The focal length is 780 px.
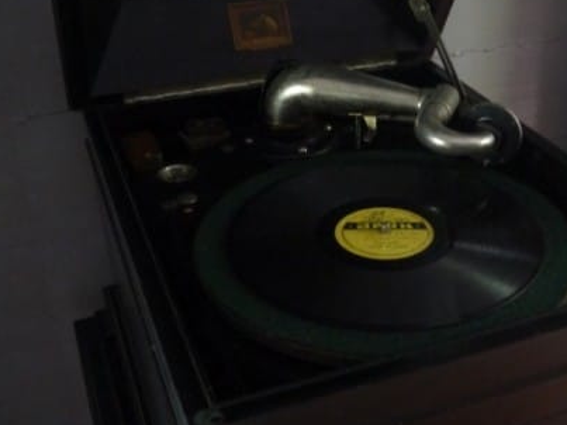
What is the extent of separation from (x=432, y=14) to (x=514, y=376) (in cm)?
56

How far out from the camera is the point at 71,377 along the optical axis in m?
1.26

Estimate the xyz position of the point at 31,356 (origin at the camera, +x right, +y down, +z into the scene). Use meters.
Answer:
(-0.38, 0.22, 1.21)

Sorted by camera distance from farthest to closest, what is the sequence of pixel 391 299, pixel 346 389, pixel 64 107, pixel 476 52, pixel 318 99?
pixel 476 52 → pixel 64 107 → pixel 318 99 → pixel 391 299 → pixel 346 389

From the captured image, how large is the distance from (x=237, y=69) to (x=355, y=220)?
0.30 meters

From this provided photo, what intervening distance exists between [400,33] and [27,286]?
2.11 ft

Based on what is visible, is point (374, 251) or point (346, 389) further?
point (374, 251)

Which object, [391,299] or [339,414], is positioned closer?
[339,414]

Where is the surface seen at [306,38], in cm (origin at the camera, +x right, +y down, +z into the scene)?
(3, -23, 105)

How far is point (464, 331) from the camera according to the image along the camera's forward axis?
636mm

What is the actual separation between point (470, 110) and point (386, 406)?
428 mm

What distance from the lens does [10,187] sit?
109cm

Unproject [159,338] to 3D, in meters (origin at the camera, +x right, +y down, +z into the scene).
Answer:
(-0.10, 0.10, 0.61)

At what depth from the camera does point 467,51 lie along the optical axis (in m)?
1.26

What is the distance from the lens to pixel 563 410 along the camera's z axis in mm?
657

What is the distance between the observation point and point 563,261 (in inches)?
28.3

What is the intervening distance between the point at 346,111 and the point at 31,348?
0.64 m

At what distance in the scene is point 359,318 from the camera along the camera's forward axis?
675 mm

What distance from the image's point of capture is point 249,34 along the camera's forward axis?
3.33 ft

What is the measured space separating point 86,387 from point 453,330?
2.24 feet

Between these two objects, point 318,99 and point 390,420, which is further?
point 318,99

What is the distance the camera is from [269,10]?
1022 mm

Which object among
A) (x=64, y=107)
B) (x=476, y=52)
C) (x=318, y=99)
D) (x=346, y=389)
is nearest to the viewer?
(x=346, y=389)
